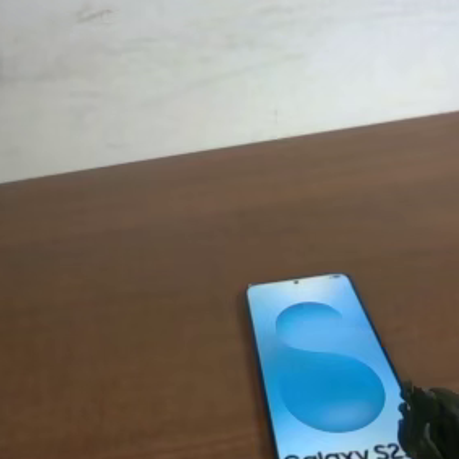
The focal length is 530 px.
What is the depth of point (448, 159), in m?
0.515
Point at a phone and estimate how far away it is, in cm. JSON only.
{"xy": [326, 368], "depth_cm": 30.9}
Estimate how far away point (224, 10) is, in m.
0.544
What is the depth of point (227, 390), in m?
0.313
